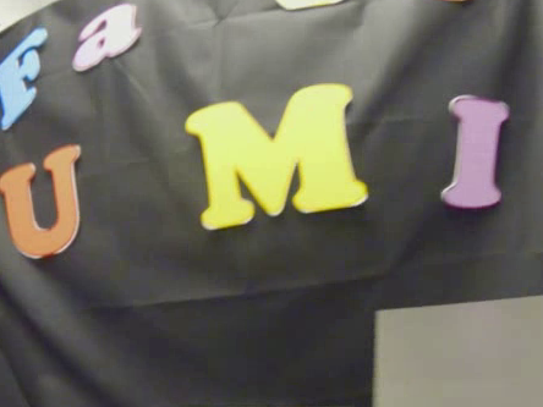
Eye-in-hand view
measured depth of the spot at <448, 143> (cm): 47.6
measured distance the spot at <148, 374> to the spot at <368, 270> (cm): 40.8
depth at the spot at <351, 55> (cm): 48.4
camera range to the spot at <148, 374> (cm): 57.4
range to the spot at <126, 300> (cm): 56.4
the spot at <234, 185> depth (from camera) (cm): 51.5
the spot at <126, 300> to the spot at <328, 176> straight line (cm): 36.3
